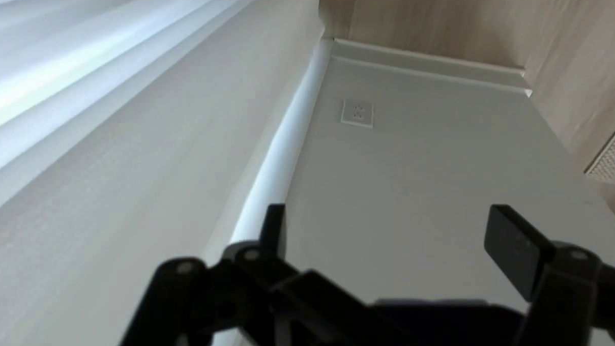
| the surface at (264,119) depth estimate | 24 inches |
| sensor-to-surface at (187,274) distance | 4 inches |
| depth at the surface at (432,124) | 31 inches |
| sensor-to-surface at (505,93) distance | 38 inches |
| the surface at (298,151) depth value | 27 inches |
| the surface at (595,79) z distance from camera | 44 inches |
| camera range to the surface at (312,121) | 30 inches |
| distance between the surface at (432,124) and the surface at (595,79) | 28 inches |
